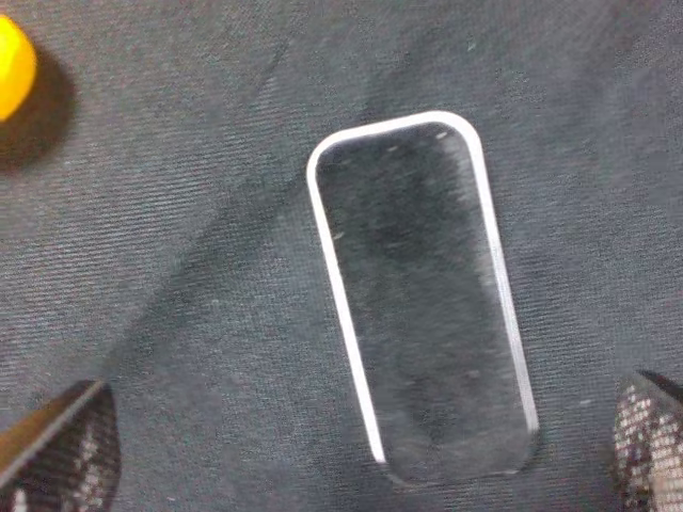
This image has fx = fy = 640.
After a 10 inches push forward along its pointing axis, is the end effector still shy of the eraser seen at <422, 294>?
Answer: No.
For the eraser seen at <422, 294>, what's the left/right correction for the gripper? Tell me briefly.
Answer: Maybe 1.0 inches to the right.
